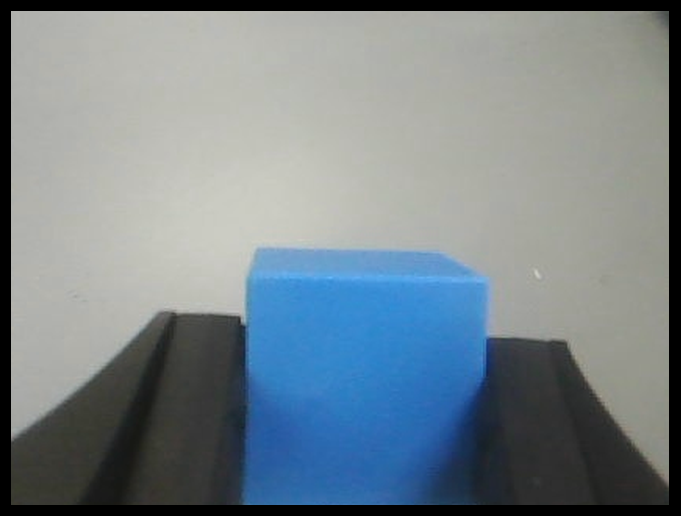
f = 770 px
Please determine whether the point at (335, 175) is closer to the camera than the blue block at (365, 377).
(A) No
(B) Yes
A
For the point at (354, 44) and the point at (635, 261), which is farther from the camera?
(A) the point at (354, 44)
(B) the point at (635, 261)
A
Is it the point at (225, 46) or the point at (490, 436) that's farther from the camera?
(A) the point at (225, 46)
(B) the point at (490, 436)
A
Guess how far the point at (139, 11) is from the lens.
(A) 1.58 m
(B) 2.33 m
A
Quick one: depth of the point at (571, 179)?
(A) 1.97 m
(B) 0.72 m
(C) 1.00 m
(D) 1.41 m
D
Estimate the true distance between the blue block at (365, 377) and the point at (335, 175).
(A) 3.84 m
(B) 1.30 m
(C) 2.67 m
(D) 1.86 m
B
